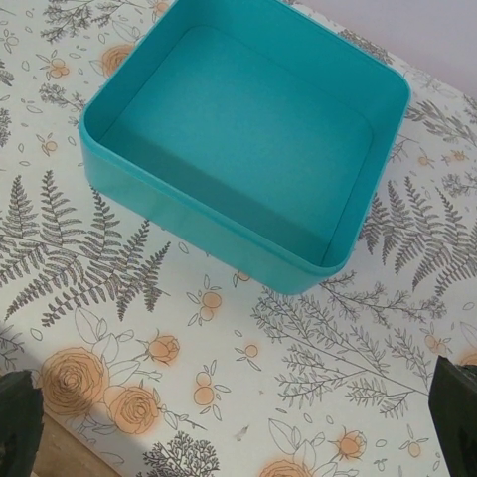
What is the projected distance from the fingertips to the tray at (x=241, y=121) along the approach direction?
About 278 mm.
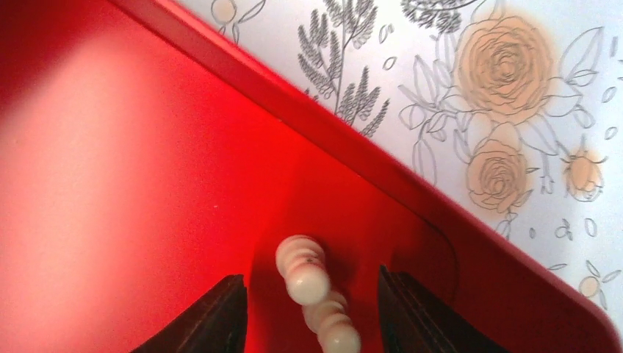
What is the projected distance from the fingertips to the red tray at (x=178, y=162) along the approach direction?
About 19 mm.
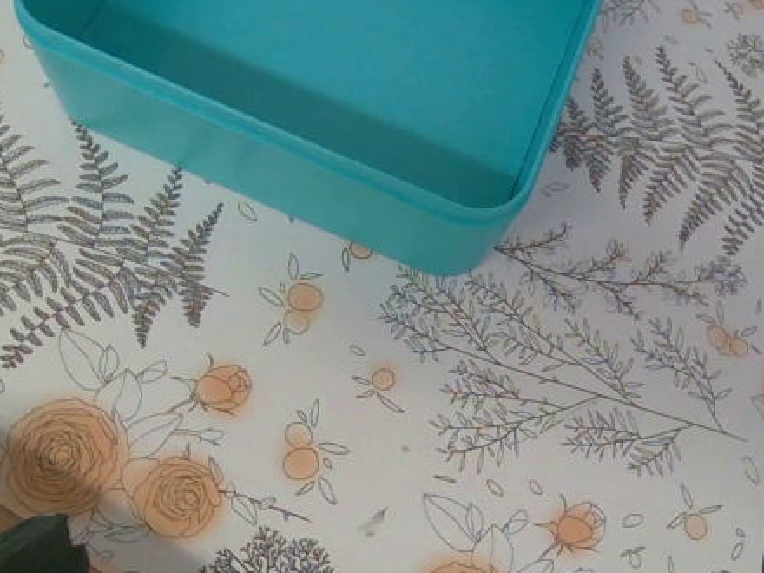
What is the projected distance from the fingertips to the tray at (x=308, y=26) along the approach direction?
About 260 mm.
